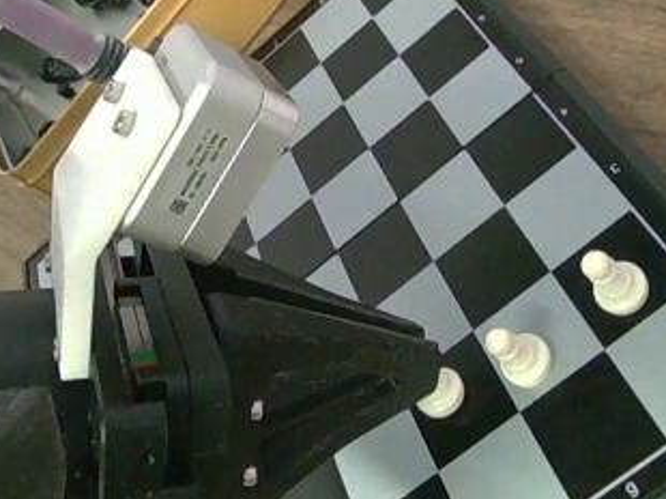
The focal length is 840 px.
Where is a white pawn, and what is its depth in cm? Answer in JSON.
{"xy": [520, 353], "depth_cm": 24.8}
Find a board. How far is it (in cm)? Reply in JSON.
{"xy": [450, 179], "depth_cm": 30.8}
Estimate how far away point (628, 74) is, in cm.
30.5
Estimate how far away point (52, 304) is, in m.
0.200
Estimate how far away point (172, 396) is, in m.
0.173
